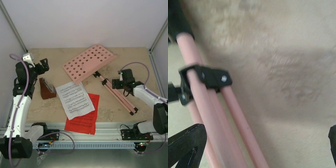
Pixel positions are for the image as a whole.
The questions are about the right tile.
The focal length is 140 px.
From fingertips to the pink legs near (206, 113), what's the distance?
=> Approx. 5.9 centimetres
